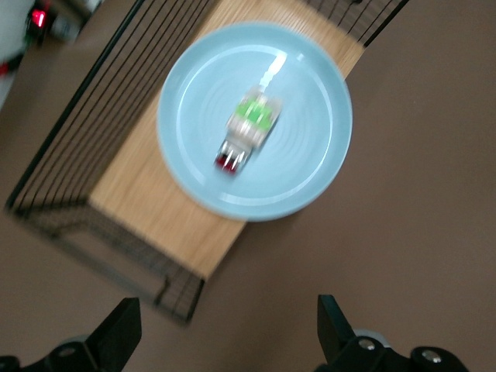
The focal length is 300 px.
Projected onto the approach axis, the distance from the fingertips to the plate at 300,158 comes to 6 inches.
Lining up the fingers on the plate at 300,158 means moving them 2 inches right and 3 inches up.
